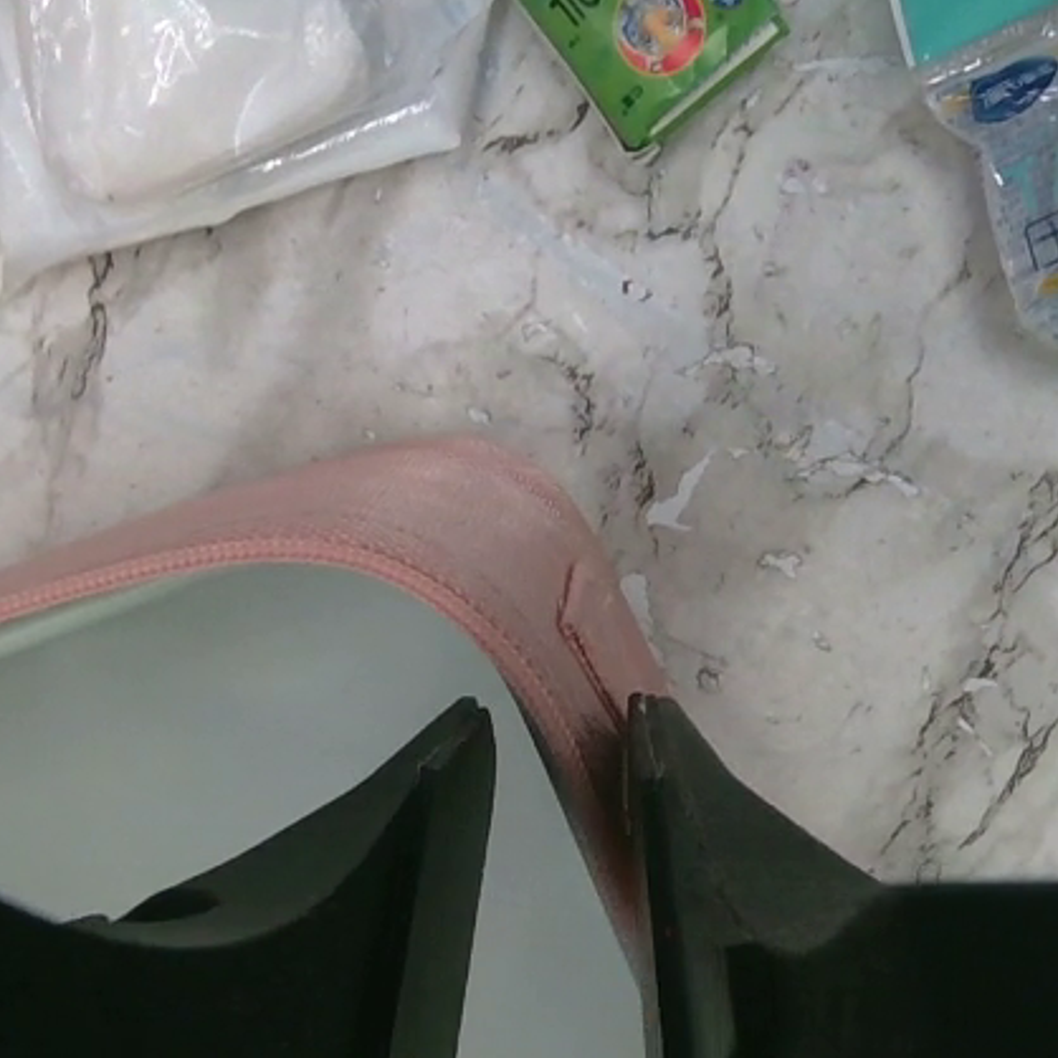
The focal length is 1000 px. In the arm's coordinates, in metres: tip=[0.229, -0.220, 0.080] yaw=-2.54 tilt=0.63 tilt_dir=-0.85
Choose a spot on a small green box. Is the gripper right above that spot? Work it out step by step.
Small green box: at (651, 44)
Where the gripper would land: (558, 718)
Error right in the image ≈ 0.012 m
Error up in the image ≈ 0.102 m
Image right, in the arm's axes = (cos(yaw), sin(yaw)) = (cos(-2.54), sin(-2.54)) = (-0.824, -0.566)
Image up, in the arm's axes = (-sin(yaw), cos(yaw)) = (0.566, -0.824)
Move = error right × image right + error up × image up = 0.012 × (-0.824, -0.566) + 0.102 × (0.566, -0.824) = (0.048, -0.091) m
Target = tip + move = (0.229, -0.220) + (0.048, -0.091) = (0.277, -0.311) m
Distance to move = √(0.048² + (-0.091)²) = 0.103 m
Lined up (within 0.02 m)? 0.103 ≥ 0.02, so no
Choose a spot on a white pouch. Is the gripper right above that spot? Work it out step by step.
White pouch: at (122, 107)
Where the gripper would land: (558, 718)
Error right in the image ≈ -0.080 m
Error up in the image ≈ 0.095 m
Image right, in the arm's axes = (cos(yaw), sin(yaw)) = (cos(-2.54), sin(-2.54)) = (-0.824, -0.566)
Image up, in the arm's axes = (-sin(yaw), cos(yaw)) = (0.566, -0.824)
Move = error right × image right + error up × image up = -0.080 × (-0.824, -0.566) + 0.095 × (0.566, -0.824) = (0.120, -0.033) m
Target = tip + move = (0.229, -0.220) + (0.120, -0.033) = (0.349, -0.253) m
Distance to move = √(0.120² + (-0.033)²) = 0.124 m
Lined up (within 0.02 m)? 0.124 ≥ 0.02, so no
